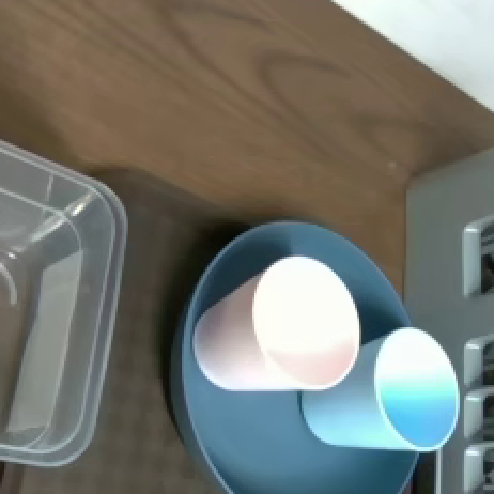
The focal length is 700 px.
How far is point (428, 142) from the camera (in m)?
0.64
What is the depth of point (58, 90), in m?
0.43
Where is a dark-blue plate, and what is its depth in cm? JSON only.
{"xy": [315, 488], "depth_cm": 47.0}
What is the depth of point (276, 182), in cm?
52.4
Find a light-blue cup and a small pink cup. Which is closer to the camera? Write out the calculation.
Light-blue cup: at (358, 418), depth ≈ 43.0 cm
Small pink cup: at (279, 334), depth ≈ 38.4 cm
Depths: 38.4 < 43.0
Answer: small pink cup
